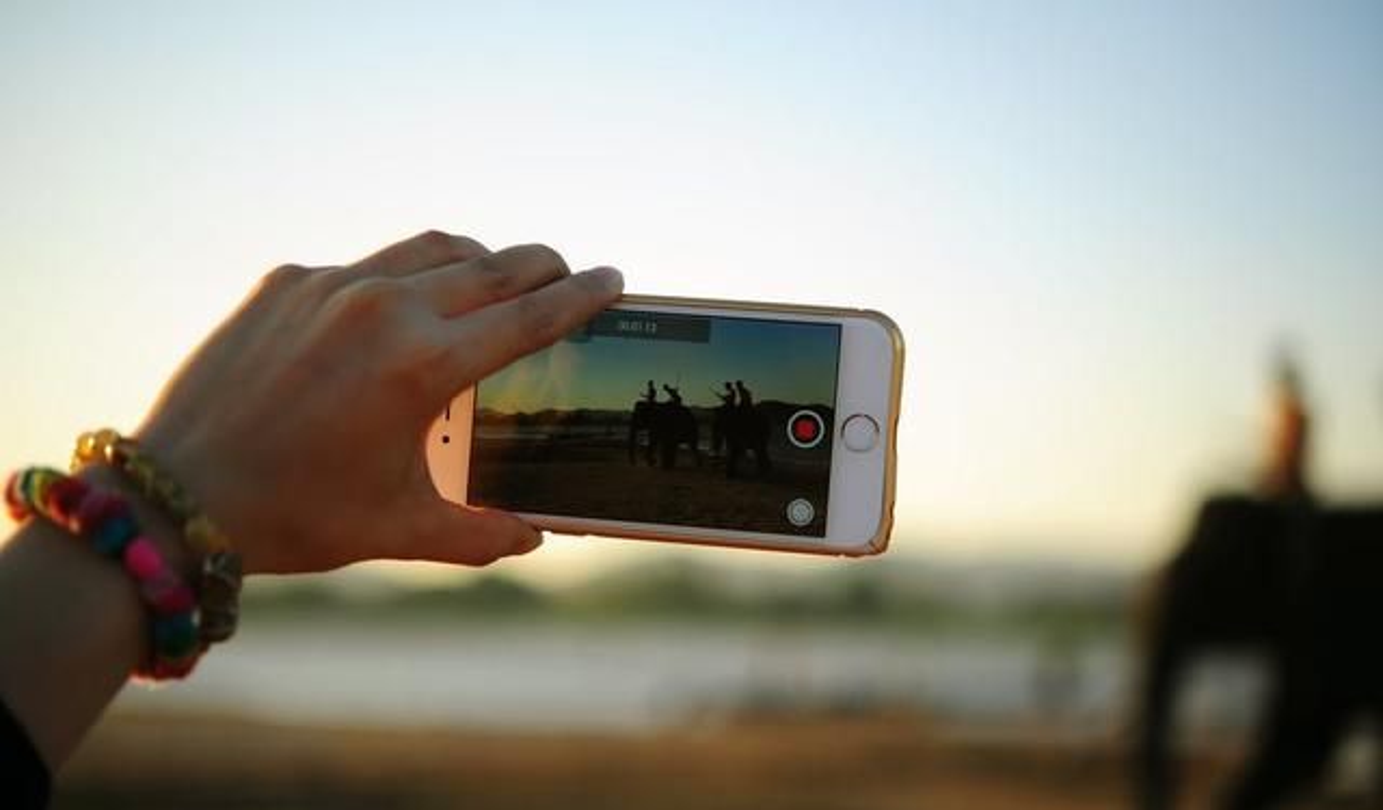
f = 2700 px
> Estimate depth: the smartphone at pixel column 692, row 426.
30.2 inches
> Would you mind estimating how wide the smartphone at pixel column 692, row 426 is?
2.7 inches
> What is the length of the smartphone at pixel column 692, row 426 at its widest or tallest, whichever is longer?
5.2 inches
